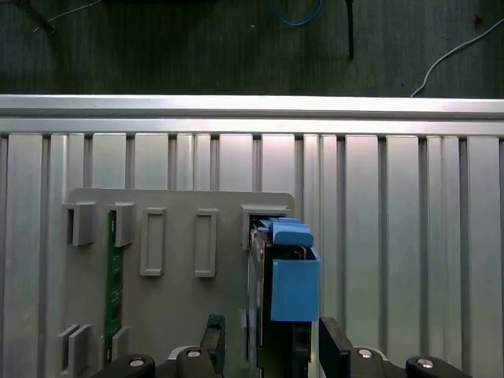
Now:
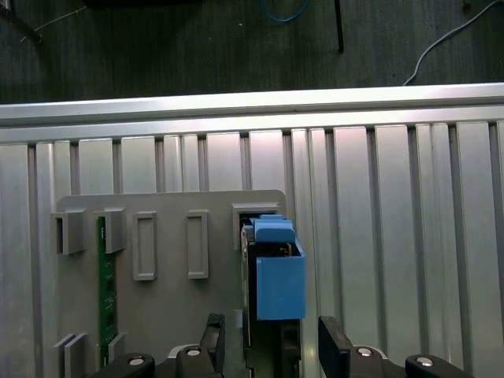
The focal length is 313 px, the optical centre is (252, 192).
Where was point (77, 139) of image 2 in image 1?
[92, 133]
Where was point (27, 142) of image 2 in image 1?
[43, 133]
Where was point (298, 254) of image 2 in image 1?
[314, 258]
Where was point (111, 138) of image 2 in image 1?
[125, 133]
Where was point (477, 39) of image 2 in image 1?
[487, 53]
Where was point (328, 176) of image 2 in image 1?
[338, 182]
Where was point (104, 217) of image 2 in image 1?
[115, 211]
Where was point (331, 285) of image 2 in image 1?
[334, 290]
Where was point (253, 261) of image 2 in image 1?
[269, 263]
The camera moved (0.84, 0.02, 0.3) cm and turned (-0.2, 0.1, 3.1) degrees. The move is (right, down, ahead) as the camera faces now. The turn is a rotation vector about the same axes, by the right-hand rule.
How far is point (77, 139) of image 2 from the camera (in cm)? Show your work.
Same point in image 1: (92, 133)
Lens distortion: small
Corrected for the turn = (92, 133) rotated by (0.2, -0.1, -3.1) degrees = (88, 141)
Parallax in x = 88 − 77 = 11 px
Pixels from centre = 88 − 252 = -164 px
Depth = (focal length × move right − pixels from centre × move ahead) / parallax = (313 × 0.84 − (-164) × 0.3) / 11 = (262.92 − (-49.2)) / 11 = 312.12 / 11 = 28.4 cm
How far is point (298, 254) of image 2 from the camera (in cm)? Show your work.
Same point in image 1: (314, 258)
Lens distortion: small
Corrected for the turn = (314, 258) rotated by (0.2, -0.1, -3.1) degrees = (317, 253)
Parallax in x = 317 − 298 = 19 px
Pixels from centre = 317 − 252 = 65 px
Depth = (focal length × move right − pixels from centre × move ahead) / parallax = (313 × 0.84 − 65 × 0.3) / 19 = (262.92 − 19.5) / 19 = 243.42 / 19 = 12.8 cm
